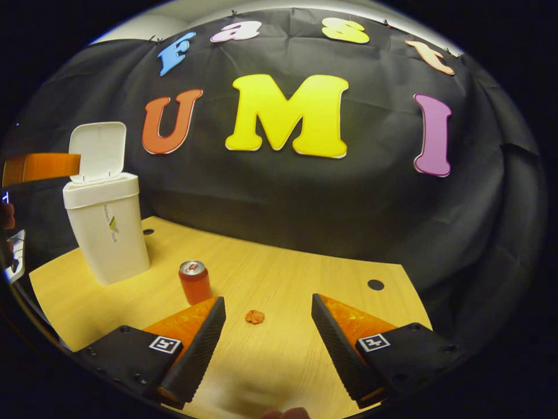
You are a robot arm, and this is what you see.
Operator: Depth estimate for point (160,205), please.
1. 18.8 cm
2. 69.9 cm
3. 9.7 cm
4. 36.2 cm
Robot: 2
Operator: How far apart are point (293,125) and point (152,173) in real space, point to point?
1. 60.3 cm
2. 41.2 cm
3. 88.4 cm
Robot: 1
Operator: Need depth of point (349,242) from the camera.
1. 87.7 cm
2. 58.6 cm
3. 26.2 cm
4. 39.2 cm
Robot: 2
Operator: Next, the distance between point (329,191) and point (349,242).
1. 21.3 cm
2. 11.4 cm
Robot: 1
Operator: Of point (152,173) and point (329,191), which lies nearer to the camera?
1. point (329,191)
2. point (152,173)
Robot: 1
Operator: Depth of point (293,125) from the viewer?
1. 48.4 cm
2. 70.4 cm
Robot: 1
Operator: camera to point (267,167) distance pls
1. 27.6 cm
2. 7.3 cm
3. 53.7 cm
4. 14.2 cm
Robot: 3
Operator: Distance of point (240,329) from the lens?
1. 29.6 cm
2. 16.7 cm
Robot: 1
